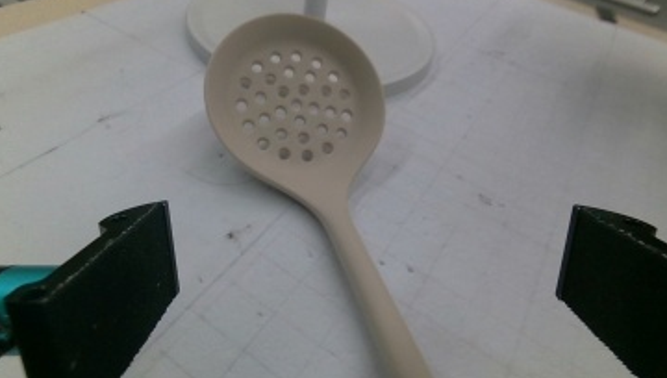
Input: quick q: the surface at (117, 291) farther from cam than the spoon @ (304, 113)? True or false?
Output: False.
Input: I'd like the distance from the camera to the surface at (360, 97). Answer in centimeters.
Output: Approximately 24.0 centimeters.
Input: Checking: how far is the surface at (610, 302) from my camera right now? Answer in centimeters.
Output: Approximately 8.0 centimeters.
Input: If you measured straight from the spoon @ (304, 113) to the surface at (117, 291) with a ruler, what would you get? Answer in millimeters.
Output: Approximately 178 millimeters.
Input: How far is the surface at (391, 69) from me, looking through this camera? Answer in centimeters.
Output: Approximately 30.9 centimeters.
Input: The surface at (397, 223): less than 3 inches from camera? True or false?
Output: False.
